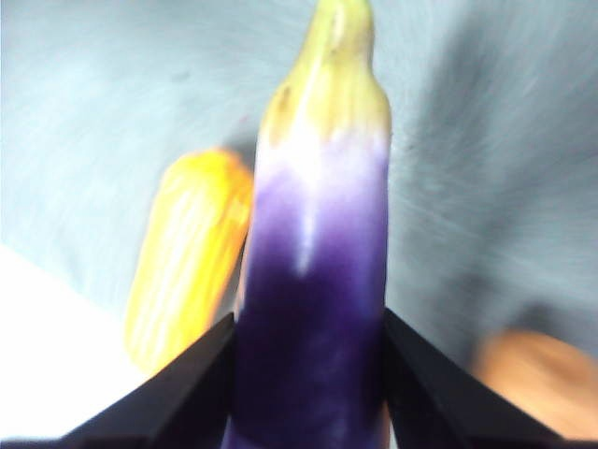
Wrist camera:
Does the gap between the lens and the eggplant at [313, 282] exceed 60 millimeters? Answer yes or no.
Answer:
yes
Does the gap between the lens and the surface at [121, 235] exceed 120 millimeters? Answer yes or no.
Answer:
yes
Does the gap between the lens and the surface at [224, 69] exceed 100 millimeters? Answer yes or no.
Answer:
yes
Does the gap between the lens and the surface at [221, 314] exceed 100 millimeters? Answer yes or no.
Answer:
yes
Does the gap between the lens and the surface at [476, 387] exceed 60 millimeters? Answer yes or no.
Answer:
yes
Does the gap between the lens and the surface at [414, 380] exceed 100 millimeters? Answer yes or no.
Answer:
no
